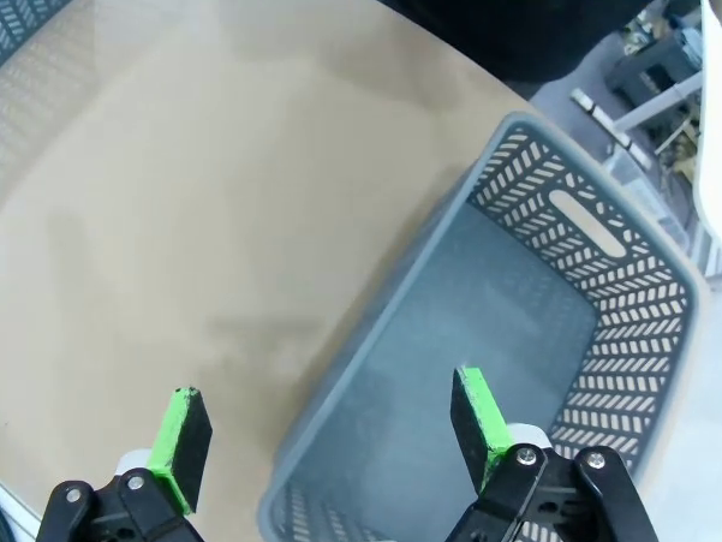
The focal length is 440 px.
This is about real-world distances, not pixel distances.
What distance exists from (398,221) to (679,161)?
7.106ft

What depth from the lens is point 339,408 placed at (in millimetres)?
324

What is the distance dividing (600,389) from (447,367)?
14.0cm

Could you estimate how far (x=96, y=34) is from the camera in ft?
1.116

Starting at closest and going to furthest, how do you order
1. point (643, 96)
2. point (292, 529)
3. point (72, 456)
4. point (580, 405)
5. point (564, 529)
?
point (564, 529), point (292, 529), point (72, 456), point (580, 405), point (643, 96)

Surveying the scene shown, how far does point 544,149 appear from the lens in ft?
0.925

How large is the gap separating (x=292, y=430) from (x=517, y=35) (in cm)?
48.8

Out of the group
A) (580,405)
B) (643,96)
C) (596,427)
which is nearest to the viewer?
(596,427)

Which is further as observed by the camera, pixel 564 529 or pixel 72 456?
pixel 72 456

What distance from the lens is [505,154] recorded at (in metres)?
0.308

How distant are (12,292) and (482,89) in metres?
0.485

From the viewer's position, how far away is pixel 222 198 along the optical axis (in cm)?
33.9

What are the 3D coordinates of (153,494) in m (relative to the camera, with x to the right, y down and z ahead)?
(-0.047, 0.050, 0.082)

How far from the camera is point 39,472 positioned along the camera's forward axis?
258mm

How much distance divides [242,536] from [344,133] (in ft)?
1.139

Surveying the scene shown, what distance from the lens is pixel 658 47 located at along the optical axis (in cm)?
140.2

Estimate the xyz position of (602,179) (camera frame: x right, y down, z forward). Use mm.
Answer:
(172, -66, 275)

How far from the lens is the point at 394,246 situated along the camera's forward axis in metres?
0.363

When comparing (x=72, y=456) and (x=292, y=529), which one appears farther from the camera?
(x=72, y=456)

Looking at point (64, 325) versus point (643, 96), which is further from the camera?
point (643, 96)

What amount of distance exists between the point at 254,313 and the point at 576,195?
0.853 feet

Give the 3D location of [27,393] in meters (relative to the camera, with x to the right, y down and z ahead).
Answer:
(-0.269, 0.097, 0.269)

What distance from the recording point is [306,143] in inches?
14.35
